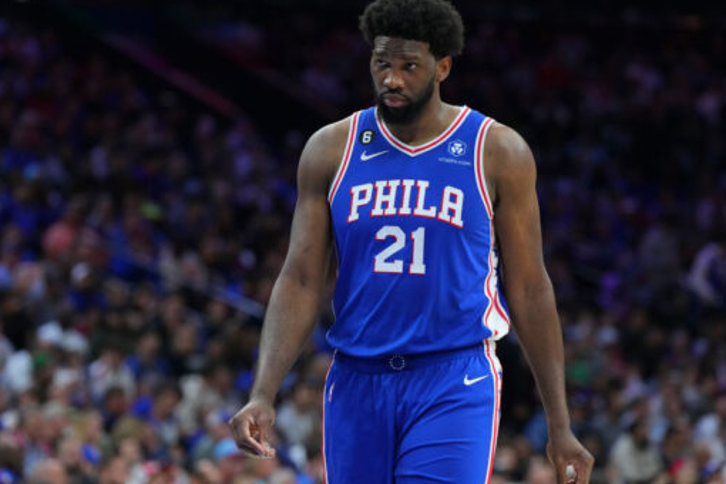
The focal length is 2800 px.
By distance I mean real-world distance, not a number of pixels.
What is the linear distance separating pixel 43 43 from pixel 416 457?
2970cm

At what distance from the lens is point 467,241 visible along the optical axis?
904 centimetres

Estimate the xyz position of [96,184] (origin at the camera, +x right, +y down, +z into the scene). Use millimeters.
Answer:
(-2879, -622, 30135)

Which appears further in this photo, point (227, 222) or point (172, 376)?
point (227, 222)

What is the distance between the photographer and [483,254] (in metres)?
9.18

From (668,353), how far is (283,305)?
22.0m

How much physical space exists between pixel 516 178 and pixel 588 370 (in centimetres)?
2013

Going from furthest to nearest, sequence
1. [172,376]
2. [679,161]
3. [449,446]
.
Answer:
[679,161], [172,376], [449,446]

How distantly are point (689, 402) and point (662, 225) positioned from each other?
305 inches

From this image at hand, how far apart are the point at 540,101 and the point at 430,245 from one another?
115ft

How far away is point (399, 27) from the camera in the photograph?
902cm

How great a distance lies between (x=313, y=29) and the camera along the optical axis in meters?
47.2

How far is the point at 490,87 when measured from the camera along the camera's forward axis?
4405 cm

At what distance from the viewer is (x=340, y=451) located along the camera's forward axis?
905 centimetres

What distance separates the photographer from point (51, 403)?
20.3 metres

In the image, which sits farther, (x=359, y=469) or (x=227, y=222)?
(x=227, y=222)

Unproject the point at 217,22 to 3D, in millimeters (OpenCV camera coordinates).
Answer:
(-2436, -3672, 46672)

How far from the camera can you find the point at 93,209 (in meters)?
28.9

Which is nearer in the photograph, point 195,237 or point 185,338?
point 185,338

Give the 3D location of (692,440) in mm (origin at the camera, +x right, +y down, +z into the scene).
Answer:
(3083, 1858, 26180)

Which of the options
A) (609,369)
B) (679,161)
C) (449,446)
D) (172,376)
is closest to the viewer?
(449,446)

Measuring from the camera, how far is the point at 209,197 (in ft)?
106

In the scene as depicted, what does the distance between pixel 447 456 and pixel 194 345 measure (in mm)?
16452
